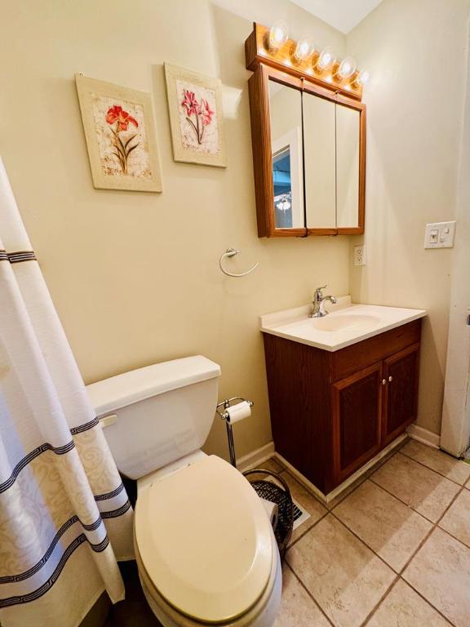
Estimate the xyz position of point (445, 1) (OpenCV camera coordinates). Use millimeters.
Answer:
(912, -1350, 1063)

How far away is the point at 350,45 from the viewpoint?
4.57 feet

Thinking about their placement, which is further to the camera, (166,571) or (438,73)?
(438,73)

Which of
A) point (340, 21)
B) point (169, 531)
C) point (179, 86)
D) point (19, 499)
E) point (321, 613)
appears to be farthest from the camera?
point (340, 21)

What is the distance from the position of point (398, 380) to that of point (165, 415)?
119 centimetres

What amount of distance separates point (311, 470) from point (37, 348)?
1.24m

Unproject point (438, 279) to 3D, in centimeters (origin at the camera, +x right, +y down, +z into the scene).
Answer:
(105, -17, 126)

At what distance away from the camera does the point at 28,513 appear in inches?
23.4

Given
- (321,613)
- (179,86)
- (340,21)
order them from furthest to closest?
(340,21)
(179,86)
(321,613)

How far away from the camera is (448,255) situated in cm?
122

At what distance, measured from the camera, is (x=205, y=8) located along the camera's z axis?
0.99 metres

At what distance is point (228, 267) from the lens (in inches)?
46.2

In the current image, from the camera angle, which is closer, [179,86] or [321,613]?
[321,613]

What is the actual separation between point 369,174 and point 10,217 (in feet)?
5.53

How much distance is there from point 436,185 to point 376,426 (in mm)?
1229

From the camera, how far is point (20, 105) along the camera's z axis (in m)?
0.74

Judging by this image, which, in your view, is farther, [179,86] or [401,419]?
[401,419]

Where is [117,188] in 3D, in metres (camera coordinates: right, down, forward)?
(-0.43, -0.46, 0.90)

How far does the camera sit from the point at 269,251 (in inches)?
50.6

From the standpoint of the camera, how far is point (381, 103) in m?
1.33

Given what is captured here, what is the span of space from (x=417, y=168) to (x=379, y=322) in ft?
2.67

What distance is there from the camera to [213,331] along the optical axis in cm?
118

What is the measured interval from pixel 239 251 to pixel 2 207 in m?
0.85
